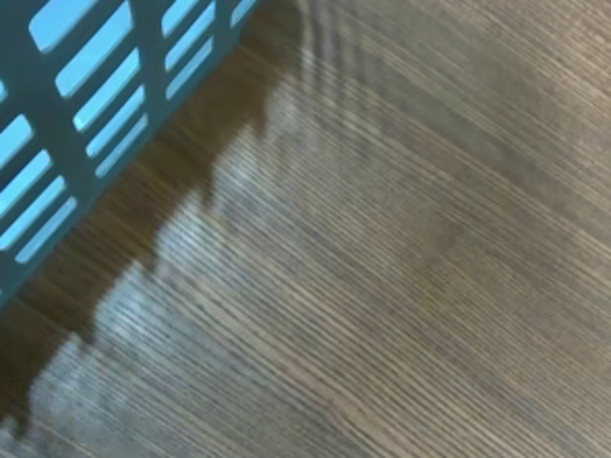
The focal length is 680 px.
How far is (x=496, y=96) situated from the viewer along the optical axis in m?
0.31

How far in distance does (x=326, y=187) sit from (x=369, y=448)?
0.365 ft

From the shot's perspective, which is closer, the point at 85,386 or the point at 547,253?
the point at 85,386

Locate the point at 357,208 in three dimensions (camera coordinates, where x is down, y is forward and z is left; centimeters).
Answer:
(-0.9, 29.3, -2.3)

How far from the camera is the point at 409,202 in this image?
0.969 ft

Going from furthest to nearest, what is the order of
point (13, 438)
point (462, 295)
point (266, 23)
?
1. point (266, 23)
2. point (462, 295)
3. point (13, 438)

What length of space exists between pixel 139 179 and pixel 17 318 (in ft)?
0.23

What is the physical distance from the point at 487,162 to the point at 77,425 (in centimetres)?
20.3

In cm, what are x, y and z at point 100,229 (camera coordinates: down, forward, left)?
(0.1, 28.5, 8.0)

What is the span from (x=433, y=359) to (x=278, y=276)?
0.07 m

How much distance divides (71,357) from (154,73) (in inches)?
4.60

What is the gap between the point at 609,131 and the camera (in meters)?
0.31

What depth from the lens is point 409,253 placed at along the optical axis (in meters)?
0.29

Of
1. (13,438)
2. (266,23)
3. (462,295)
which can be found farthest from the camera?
(266,23)

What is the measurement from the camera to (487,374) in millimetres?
275

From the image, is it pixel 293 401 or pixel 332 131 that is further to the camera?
pixel 332 131

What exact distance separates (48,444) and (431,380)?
0.15 metres

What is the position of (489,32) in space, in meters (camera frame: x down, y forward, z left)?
(-0.094, 0.322, -0.089)

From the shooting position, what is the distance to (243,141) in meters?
0.30

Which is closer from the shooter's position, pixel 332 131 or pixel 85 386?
pixel 85 386

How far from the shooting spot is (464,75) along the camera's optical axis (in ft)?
1.03

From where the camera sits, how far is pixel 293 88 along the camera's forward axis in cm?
30.8

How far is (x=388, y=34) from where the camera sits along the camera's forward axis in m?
0.32
